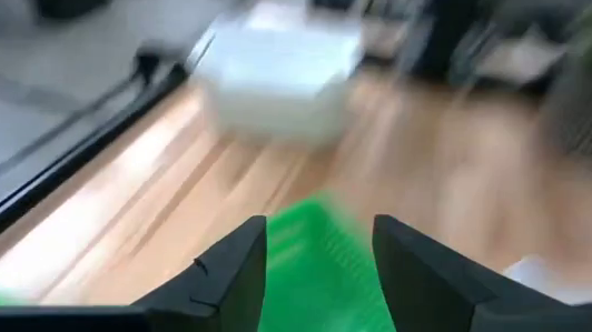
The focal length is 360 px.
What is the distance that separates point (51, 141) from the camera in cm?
172.1

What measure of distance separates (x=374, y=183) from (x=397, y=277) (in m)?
0.347

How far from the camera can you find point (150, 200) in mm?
402

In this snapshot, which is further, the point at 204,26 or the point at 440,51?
the point at 204,26

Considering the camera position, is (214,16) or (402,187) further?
(214,16)

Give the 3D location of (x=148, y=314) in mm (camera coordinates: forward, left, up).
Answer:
(33, 14, -14)

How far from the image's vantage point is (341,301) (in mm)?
311

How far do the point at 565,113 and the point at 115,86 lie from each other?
86.04 inches

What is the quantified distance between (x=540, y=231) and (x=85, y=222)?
0.482 meters

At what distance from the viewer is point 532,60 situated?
0.532m

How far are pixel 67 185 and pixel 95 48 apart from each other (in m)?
2.472

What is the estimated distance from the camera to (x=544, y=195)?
416 mm

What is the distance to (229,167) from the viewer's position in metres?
0.444

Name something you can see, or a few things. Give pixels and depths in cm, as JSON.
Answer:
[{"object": "slanted green basket", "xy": [316, 284], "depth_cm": 31.8}]

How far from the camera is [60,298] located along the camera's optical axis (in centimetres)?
31.5

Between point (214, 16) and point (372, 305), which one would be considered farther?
point (214, 16)

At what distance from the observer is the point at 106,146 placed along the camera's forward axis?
1.521ft

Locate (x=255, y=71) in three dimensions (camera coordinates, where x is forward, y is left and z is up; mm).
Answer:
(512, 58, 134)
